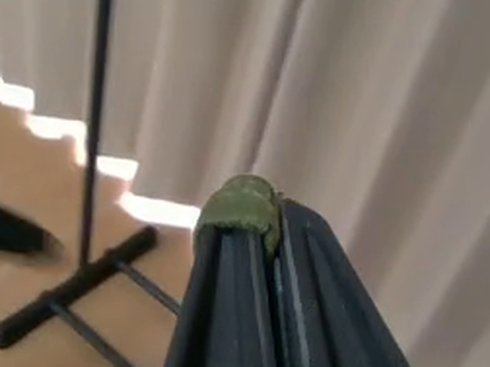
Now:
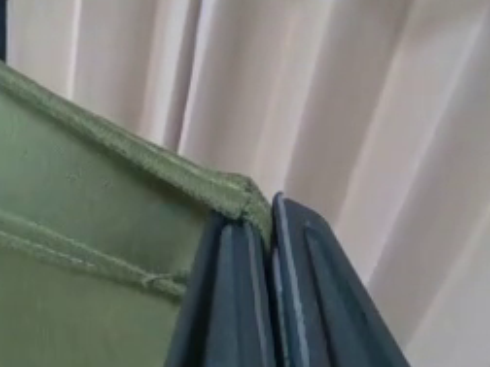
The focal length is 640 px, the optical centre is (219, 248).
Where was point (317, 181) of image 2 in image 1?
[449, 95]
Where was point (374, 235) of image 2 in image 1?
out of view
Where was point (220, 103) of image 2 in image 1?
[347, 1]
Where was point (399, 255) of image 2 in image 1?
out of view
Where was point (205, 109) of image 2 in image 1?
[328, 8]
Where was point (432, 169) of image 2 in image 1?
out of view
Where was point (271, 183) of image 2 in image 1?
[393, 96]
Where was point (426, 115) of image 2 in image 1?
out of view
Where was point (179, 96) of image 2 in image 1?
out of view
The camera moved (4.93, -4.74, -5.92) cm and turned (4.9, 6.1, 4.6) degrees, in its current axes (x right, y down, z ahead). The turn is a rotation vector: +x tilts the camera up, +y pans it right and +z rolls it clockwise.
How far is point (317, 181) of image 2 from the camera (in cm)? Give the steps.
Match in image 1: (449, 95)
Lens distortion: small
Corrected for the turn = (449, 95) rotated by (-4.9, -6.1, -4.6) degrees = (361, 141)
Parallax in x = 361 − 317 = 44 px
Pixels from centre = 361 − 219 = 142 px
Depth = (focal length × move right − pixels from centre × move ahead) / parallax = (640 × 4.93 − 142 × (-5.92)) / 44 = (3155.2 − (-840.64)) / 44 = 3995.84 / 44 = 90.8 cm
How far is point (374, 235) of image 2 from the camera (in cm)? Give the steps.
Match in image 1: out of view, so can't triangulate
Depth ≈ 92.6 cm
